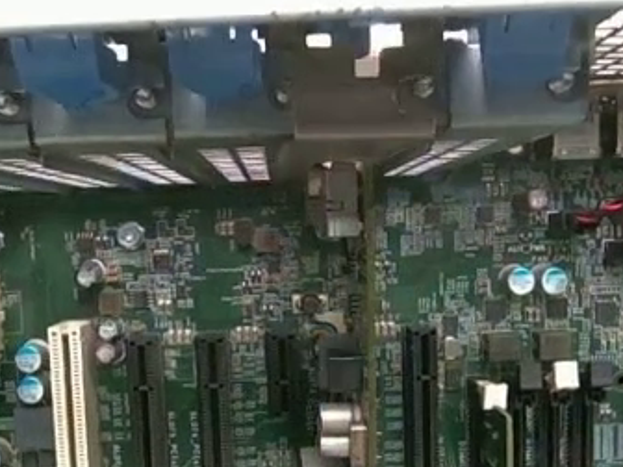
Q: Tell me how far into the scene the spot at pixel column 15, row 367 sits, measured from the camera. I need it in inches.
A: Roughly 8.4 in
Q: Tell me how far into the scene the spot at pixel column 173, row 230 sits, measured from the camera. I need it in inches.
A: Roughly 8.5 in
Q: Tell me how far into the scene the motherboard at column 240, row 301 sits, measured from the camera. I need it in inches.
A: Roughly 8.5 in
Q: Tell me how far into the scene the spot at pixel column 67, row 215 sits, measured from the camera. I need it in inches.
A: Roughly 8.5 in
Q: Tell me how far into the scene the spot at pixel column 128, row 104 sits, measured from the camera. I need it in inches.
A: Roughly 4.2 in
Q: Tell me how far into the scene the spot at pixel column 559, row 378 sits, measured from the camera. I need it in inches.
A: Roughly 7.9 in
